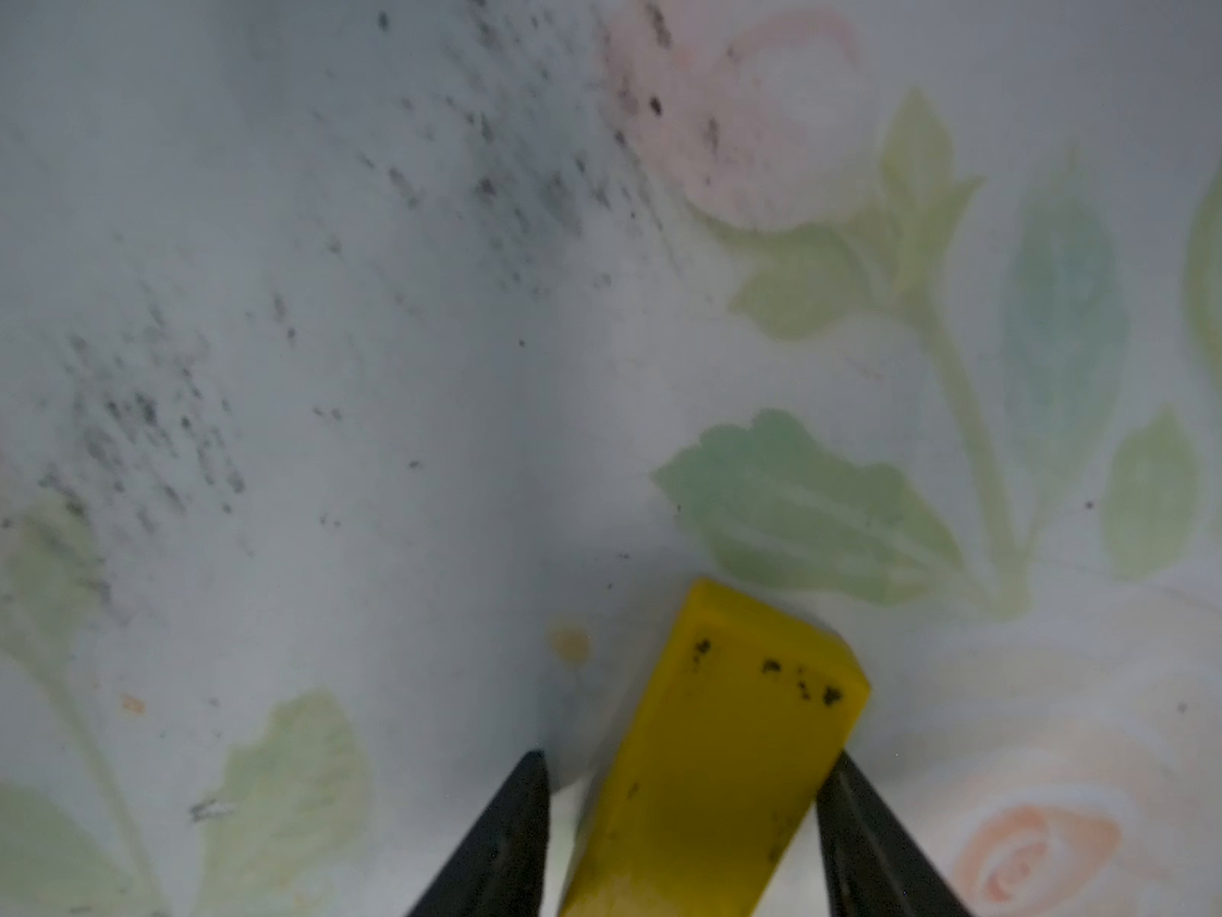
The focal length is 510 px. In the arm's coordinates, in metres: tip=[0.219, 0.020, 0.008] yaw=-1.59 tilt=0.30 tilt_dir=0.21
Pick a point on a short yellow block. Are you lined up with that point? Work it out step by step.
Short yellow block: pixel (753, 682)
Where the gripper would land: (666, 764)
Offset right in the image ≈ 0.014 m
Offset up in the image ≈ 0.023 m
Image right, in the arm's axes = (cos(yaw), sin(yaw)) = (cos(-1.59), sin(-1.59)) = (-0.019, -1.000)
Image up, in the arm's axes = (-sin(yaw), cos(yaw)) = (1.000, -0.019)
Move = offset right × image right + offset up × image up = 0.014 × (-0.019, -1.000) + 0.023 × (1.000, -0.019) = (0.023, -0.014) m
Target = tip + move = (0.219, 0.020) + (0.023, -0.014) = (0.242, 0.006) m
Length of the move = √(0.023² + (-0.014)²) = 0.027 m
Lined up (within 0.02 m)? 0.027 ≥ 0.02, so no
